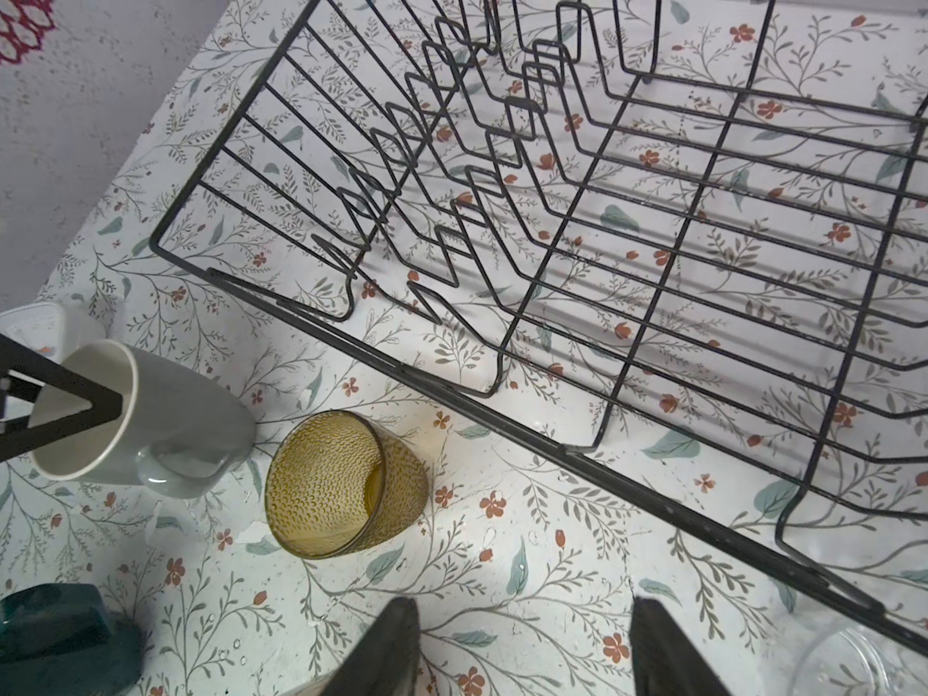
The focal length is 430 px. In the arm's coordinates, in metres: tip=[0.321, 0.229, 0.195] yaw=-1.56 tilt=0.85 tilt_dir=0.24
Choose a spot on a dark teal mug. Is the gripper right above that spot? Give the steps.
Dark teal mug: pixel (20, 670)
Going straight down, the gripper lands at: (601, 581)
Offset right in the image: about -0.326 m
Offset up in the image: about -0.047 m
Image right, in the arm's axes = (cos(yaw), sin(yaw)) = (cos(-1.56), sin(-1.56)) = (0.011, -1.000)
Image up, in the arm's axes = (-sin(yaw), cos(yaw)) = (1.000, 0.011)
Move = offset right * image right + offset up * image up = -0.326 * (0.011, -1.000) + (-0.047) * (1.000, 0.011) = (-0.051, 0.325) m
Target = tip + move = (0.321, 0.229) + (-0.051, 0.325) = (0.270, 0.554) m
Length of the move = sqrt((-0.051)^2 + 0.325^2) = 0.329 m
Lined up (within 0.02 m)? 0.329 >= 0.02, so no
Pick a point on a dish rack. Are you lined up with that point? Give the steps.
Dish rack: pixel (703, 248)
Going straight down, the gripper lands at: (601, 581)
Offset right in the image: about 0.082 m
Offset up in the image: about 0.202 m
Image right, in the arm's axes = (cos(yaw), sin(yaw)) = (cos(-1.56), sin(-1.56)) = (0.011, -1.000)
Image up, in the arm's axes = (-sin(yaw), cos(yaw)) = (1.000, 0.011)
Move = offset right * image right + offset up * image up = 0.082 * (0.011, -1.000) + 0.202 * (1.000, 0.011) = (0.203, -0.080) m
Target = tip + move = (0.321, 0.229) + (0.203, -0.080) = (0.524, 0.149) m
Length of the move = sqrt(0.203^2 + (-0.080)^2) = 0.218 m
Lined up (within 0.02 m)? 0.218 >= 0.02, so no
